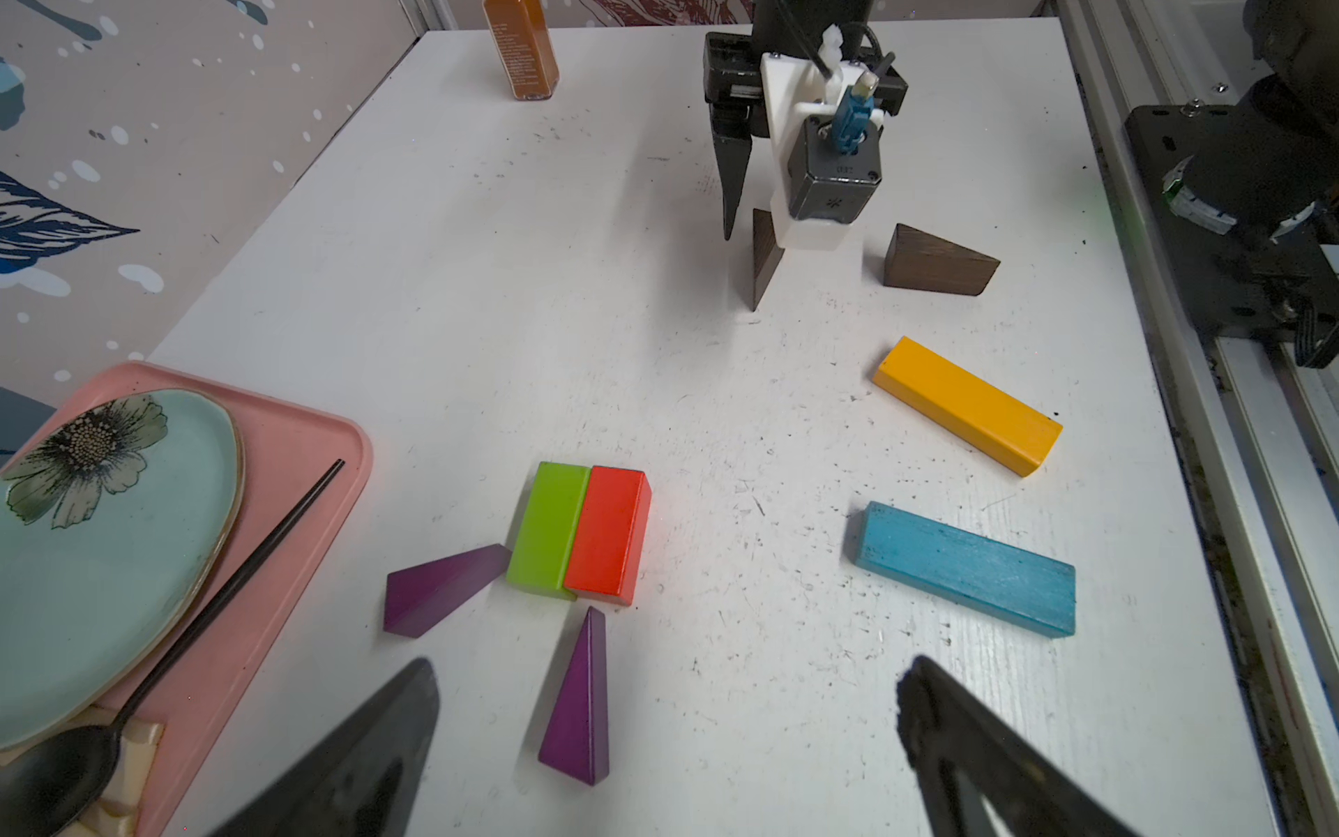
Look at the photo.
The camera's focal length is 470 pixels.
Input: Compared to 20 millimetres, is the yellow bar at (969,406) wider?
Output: yes
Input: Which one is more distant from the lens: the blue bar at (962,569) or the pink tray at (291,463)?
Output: The pink tray is the farther one.
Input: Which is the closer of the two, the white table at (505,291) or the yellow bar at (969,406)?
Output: It's the yellow bar.
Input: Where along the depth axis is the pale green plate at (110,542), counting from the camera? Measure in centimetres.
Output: 28.9 centimetres, roughly.
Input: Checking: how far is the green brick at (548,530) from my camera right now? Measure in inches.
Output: About 9.4 inches from the camera.
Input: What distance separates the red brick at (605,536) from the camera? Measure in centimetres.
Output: About 23.4 centimetres.
